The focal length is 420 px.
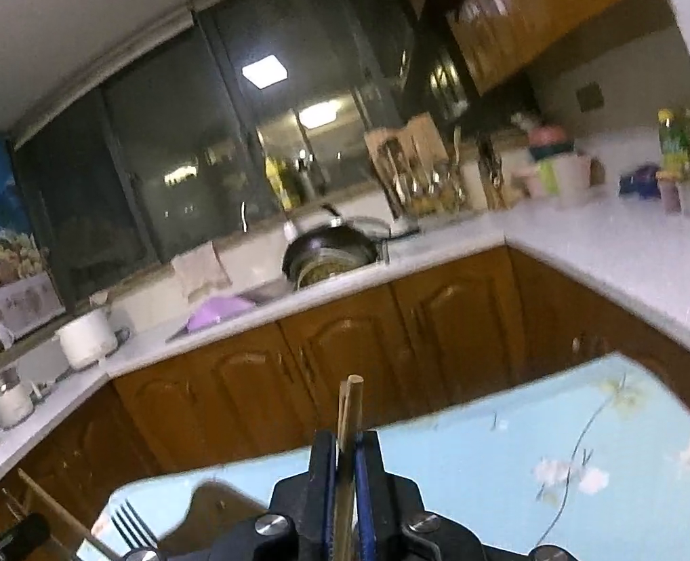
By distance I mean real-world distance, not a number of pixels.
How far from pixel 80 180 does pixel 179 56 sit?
2.786ft

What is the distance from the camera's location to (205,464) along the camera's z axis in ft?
4.484

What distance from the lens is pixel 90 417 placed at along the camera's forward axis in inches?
46.91

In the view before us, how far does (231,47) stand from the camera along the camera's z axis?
1762 millimetres

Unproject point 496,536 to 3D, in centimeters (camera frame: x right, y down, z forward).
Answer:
(12.8, 20.9, 28.3)

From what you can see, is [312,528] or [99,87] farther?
[99,87]

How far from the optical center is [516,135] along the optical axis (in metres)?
1.626

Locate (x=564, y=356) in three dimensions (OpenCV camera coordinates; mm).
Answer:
(534, 171, 906)

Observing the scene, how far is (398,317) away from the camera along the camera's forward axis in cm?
122.4

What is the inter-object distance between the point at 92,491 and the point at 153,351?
545 millimetres

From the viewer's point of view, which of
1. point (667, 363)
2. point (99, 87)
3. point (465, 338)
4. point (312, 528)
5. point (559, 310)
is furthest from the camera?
point (99, 87)

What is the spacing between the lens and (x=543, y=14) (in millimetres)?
847

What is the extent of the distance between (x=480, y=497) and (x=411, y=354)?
3.000 feet

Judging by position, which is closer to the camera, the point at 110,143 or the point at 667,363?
the point at 667,363

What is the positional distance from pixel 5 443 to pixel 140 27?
1956 mm

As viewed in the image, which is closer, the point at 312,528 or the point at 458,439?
the point at 312,528

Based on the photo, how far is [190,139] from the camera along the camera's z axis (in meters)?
1.864

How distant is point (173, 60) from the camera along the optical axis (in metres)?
1.783

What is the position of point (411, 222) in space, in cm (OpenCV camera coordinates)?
(24.7, -21.7, 154.0)

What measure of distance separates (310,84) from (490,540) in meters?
1.897

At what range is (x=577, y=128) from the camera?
1.448 m

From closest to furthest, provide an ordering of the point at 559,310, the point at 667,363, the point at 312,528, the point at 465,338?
the point at 312,528 → the point at 667,363 → the point at 559,310 → the point at 465,338

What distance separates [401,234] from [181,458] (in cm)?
114.2
